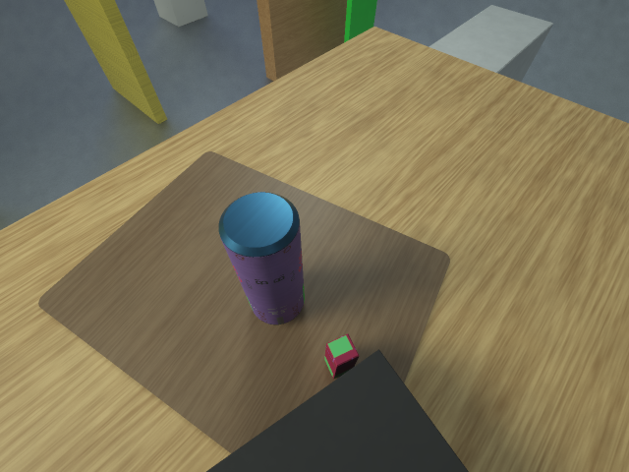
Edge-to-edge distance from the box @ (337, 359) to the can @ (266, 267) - 46 millimetres
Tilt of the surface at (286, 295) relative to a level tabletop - 90 degrees
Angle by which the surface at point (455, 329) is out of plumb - 90 degrees
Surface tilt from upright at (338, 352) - 89 degrees
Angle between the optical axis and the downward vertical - 34 degrees
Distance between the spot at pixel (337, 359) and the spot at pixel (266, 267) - 90 millimetres
